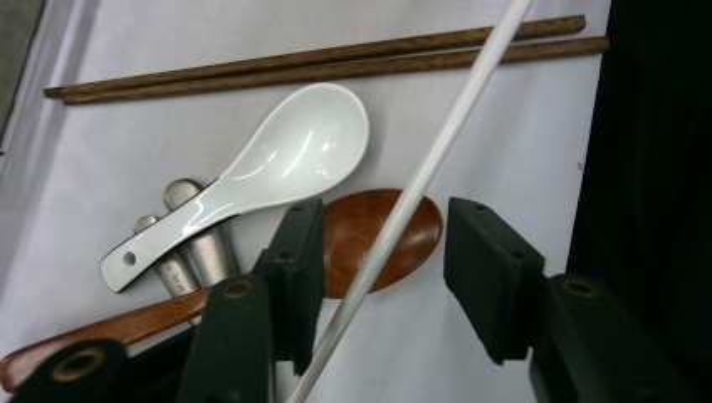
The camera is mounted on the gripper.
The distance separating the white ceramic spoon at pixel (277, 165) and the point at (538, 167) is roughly 11.6 cm.
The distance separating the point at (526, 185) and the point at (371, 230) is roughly 7.5 cm.
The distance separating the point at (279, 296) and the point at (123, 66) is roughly 16.0 cm.
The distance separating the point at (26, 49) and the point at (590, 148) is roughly 28.2 cm.
